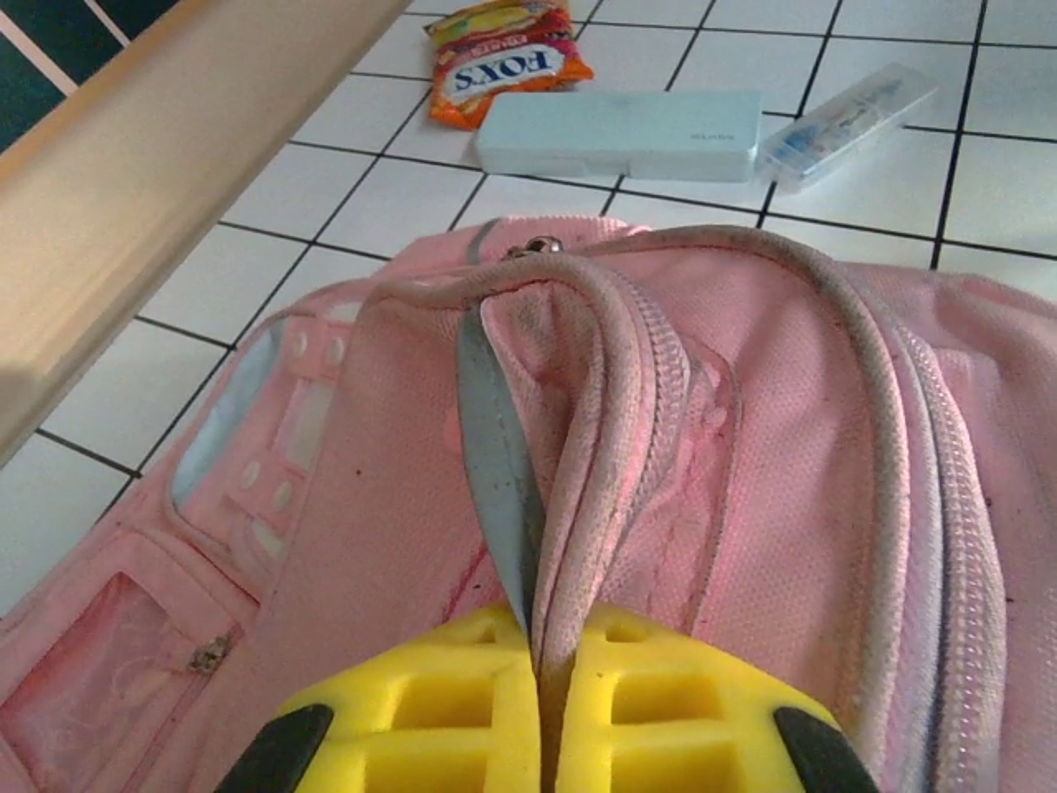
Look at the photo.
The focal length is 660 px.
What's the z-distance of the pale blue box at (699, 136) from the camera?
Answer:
I'd estimate 0.428 m.
